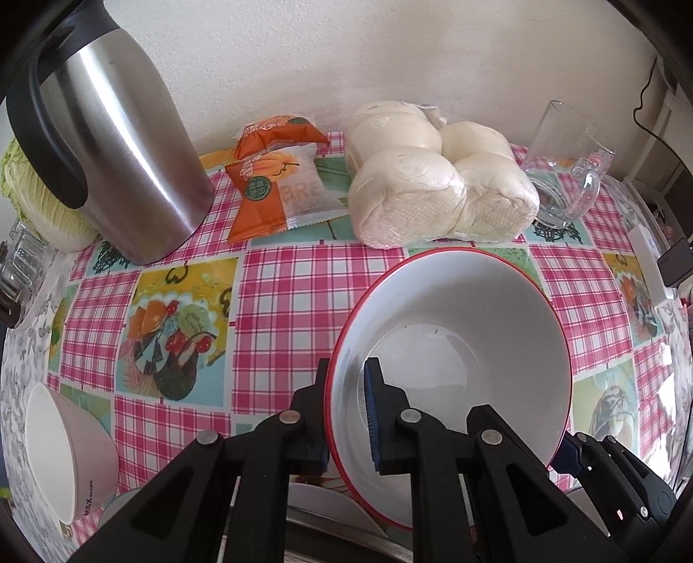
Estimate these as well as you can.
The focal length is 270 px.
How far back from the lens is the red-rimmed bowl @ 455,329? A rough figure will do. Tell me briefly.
I'd say 14cm.
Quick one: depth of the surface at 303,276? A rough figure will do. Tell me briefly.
Somewhere near 19cm.
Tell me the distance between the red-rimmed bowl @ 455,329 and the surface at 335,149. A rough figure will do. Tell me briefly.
About 22cm apart.
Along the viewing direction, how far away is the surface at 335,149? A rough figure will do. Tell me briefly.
Close to 26cm.
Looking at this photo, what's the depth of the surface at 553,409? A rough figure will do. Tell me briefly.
That's 9cm.
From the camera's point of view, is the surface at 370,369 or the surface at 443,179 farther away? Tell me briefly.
The surface at 443,179, I'd say.
